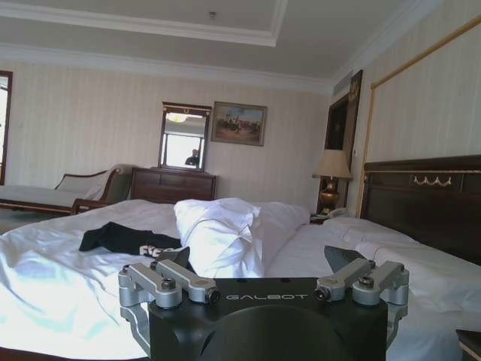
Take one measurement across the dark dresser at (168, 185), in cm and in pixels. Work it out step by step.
Actual size ≈ 111.9 cm
Opposite edges: (132, 183), (214, 189)
Size in the image = √((214 - 132)² + (189 - 183)²) = 82 px
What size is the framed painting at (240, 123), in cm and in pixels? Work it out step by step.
Actual size ≈ 77.2 cm
Opposite edges: (213, 121), (264, 126)
Size in the image = √((264 - 213)² + (126 - 121)²) = 51 px
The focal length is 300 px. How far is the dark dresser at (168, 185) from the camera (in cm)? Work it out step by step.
Distance from the camera = focal length · actual size / size in the image = 300 · 111.9 / 82 = 409.4 cm
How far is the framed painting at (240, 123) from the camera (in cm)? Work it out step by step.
Distance from the camera = focal length · actual size / size in the image = 300 · 77.2 / 51 = 454.1 cm
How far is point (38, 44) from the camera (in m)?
4.188
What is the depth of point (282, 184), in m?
4.474
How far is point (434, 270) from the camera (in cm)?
114.4
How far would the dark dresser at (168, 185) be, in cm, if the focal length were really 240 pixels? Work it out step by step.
Distance from the camera = focal length · actual size / size in the image = 240 · 111.9 / 82 = 327.5 cm
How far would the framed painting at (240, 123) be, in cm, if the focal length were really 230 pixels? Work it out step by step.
Distance from the camera = focal length · actual size / size in the image = 230 · 77.2 / 51 = 348.2 cm
